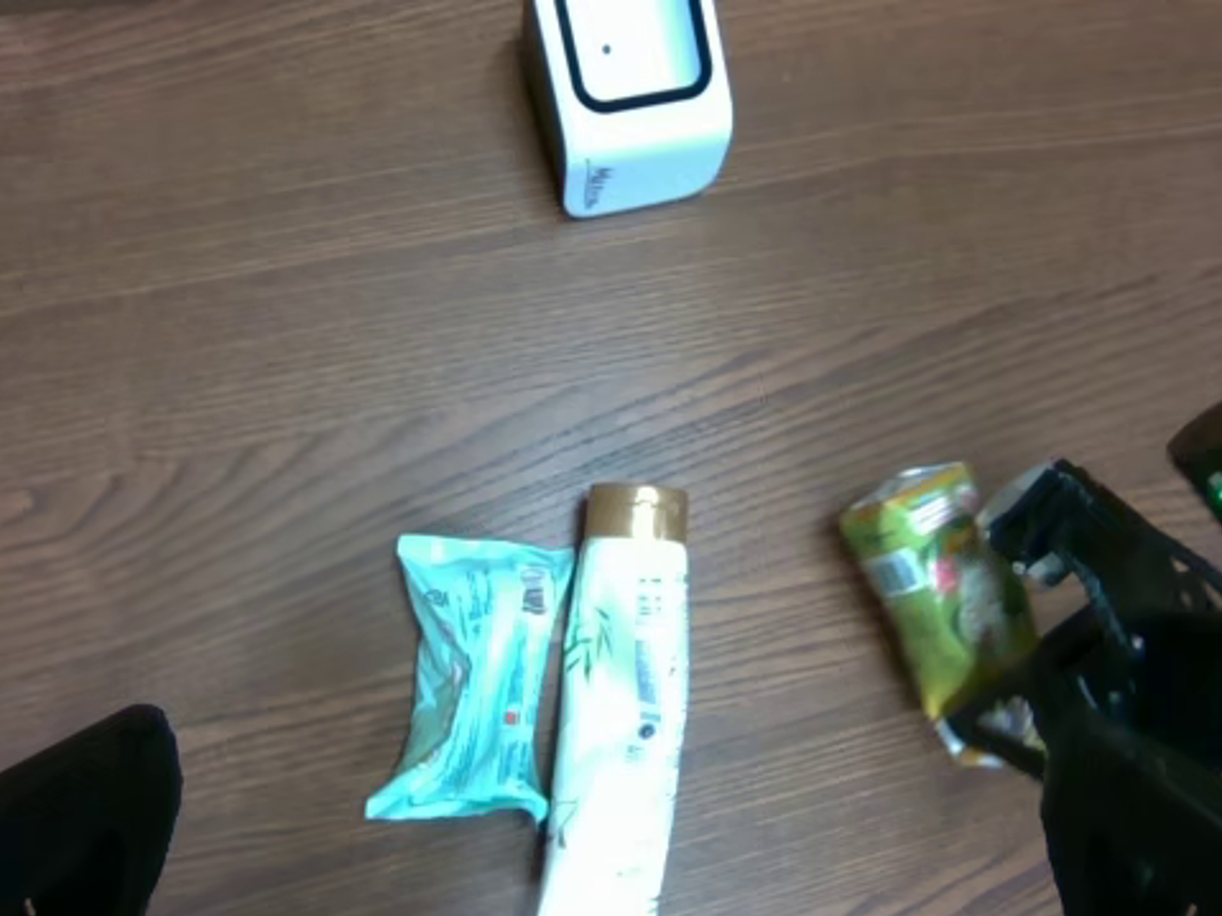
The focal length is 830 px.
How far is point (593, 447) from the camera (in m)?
0.432
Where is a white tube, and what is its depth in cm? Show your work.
Location: (626, 667)
Endpoints: (562, 698), (684, 710)
Size in the image = sqrt((684 - 562)^2 + (710 - 698)^2) = 123 px
Physical size: about 5.5 cm
Distance from the camera = focal length * physical size / size in the image = 830 * 5.5 / 123 = 37.1 cm
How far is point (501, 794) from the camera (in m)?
0.360
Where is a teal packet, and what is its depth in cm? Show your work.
Location: (483, 585)
Endpoints: (455, 814), (484, 542)
Size in the image = sqrt((484 - 455)^2 + (814 - 542)^2) = 274 px
Physical size: about 12.0 cm
Distance from the camera = focal length * physical size / size in the image = 830 * 12.0 / 274 = 36.4 cm
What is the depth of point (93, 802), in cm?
8.0
